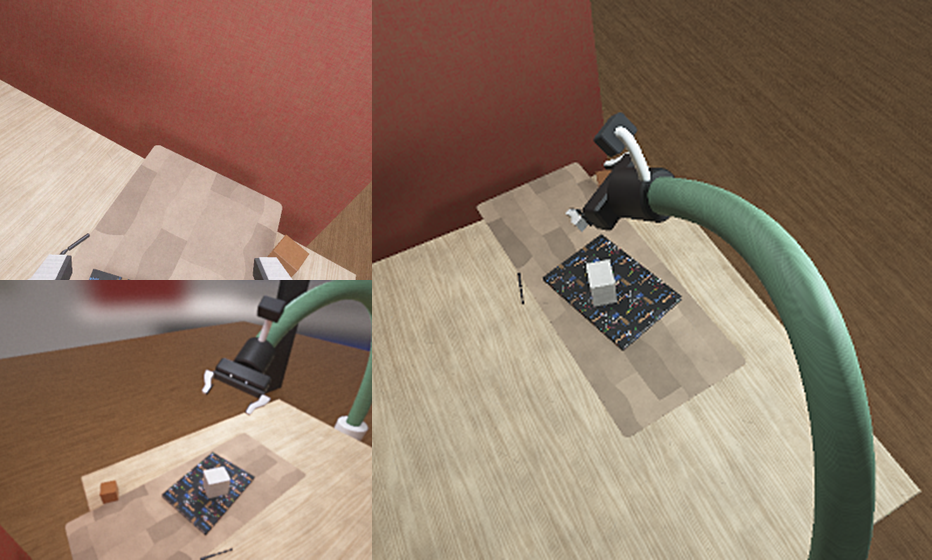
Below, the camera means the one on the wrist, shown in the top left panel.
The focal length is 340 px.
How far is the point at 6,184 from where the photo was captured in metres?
0.469

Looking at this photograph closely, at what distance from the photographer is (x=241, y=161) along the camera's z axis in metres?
0.776

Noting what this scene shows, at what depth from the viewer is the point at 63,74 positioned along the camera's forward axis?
86.0 centimetres

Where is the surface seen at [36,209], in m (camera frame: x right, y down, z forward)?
(-0.204, 0.094, 0.455)

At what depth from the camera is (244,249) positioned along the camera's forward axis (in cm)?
49.6

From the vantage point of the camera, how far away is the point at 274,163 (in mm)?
742

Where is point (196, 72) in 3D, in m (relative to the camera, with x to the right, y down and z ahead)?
(0.019, -0.136, 0.700)

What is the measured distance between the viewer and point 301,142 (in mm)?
688

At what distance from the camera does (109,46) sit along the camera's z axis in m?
0.754

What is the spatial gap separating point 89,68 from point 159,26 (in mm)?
233

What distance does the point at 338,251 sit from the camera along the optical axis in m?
1.542

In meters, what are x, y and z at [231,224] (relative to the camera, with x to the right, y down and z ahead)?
(0.069, 0.129, 0.522)

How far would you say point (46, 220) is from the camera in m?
0.447
